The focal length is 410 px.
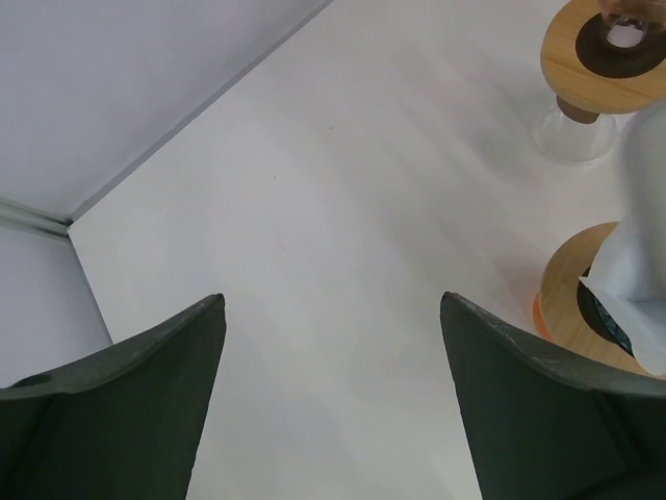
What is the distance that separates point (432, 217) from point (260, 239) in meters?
0.232

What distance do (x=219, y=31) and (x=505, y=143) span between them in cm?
42.0

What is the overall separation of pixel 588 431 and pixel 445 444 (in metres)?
0.422

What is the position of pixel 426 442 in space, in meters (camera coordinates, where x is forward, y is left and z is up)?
(0.443, -0.098, -0.207)

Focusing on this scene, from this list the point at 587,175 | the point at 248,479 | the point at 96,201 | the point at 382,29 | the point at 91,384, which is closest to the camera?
the point at 91,384

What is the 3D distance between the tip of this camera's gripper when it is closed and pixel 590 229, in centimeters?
26.3

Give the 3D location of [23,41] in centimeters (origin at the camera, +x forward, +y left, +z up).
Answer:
(45.1, 35.0, 23.7)

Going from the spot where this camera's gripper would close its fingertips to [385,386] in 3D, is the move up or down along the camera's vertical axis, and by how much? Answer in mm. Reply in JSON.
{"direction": "down", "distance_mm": 137}

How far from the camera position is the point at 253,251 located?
1.836 feet

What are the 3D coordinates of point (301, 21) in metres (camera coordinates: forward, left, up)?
(0.621, 0.054, 0.356)

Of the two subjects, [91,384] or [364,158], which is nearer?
[91,384]

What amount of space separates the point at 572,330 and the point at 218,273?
0.436m

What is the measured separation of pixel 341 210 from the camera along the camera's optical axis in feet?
1.748

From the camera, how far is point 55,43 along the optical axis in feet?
1.541

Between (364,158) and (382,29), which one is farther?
(382,29)

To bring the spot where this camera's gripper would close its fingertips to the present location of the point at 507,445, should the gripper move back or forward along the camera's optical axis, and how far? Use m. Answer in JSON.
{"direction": "back", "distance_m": 0.057}

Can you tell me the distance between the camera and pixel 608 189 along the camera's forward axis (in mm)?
444

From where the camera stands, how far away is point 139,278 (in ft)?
1.997

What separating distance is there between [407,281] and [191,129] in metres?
0.417

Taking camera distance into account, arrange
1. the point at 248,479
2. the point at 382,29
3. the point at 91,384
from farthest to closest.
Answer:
the point at 382,29 > the point at 248,479 > the point at 91,384

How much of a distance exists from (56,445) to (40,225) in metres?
0.741

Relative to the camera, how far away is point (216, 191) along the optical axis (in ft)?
1.967

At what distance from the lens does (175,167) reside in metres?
0.633

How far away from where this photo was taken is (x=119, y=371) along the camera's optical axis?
8.0 cm

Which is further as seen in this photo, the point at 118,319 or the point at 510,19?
the point at 118,319

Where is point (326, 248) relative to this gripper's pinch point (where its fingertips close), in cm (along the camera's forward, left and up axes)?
(37.9, 1.2, 2.4)

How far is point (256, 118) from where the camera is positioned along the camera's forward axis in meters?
0.607
